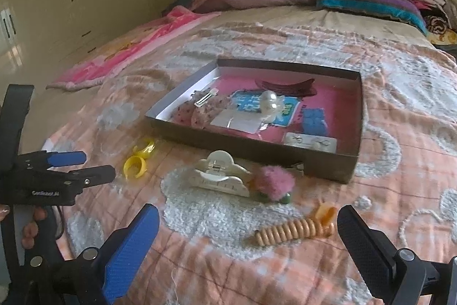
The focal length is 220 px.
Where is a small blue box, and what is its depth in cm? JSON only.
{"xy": [313, 118], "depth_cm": 28.0}
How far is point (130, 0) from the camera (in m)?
2.032
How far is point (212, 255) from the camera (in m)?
0.196
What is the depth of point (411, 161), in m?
0.230
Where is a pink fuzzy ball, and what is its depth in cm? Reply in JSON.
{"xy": [273, 182], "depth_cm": 22.0}
